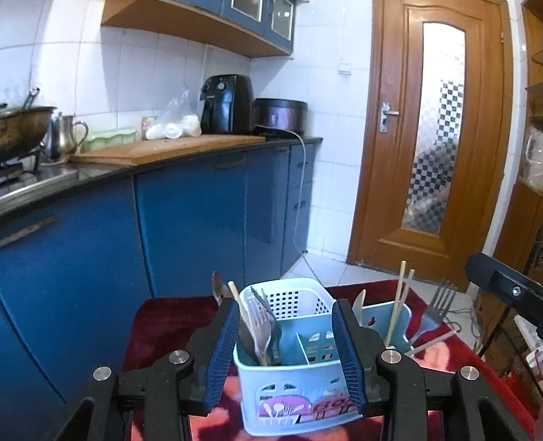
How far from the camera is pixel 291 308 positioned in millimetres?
419

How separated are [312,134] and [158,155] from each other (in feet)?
3.935

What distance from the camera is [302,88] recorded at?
152.0 centimetres

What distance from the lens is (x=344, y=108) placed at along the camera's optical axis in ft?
4.749

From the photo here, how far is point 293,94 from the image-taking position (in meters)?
1.556

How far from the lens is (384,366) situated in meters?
0.068

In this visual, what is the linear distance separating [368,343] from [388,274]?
171.0cm

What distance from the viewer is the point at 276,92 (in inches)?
62.99

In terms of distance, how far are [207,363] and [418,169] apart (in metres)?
1.586

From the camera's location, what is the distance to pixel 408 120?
129.7 cm

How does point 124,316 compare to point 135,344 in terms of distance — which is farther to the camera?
point 124,316

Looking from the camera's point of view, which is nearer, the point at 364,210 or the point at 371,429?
the point at 371,429

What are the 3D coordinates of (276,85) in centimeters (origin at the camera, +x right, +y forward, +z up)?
(2.3, 158.3, 87.2)

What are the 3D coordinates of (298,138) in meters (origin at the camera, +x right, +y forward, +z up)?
(0.125, 1.267, 0.398)

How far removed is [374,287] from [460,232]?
120.7 cm

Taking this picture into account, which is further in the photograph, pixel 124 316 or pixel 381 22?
pixel 381 22

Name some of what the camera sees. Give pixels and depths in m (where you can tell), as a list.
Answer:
- red patterned cloth (163, 329): 0.402 m
- lone fork (435, 312)

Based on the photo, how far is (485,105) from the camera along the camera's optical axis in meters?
1.046
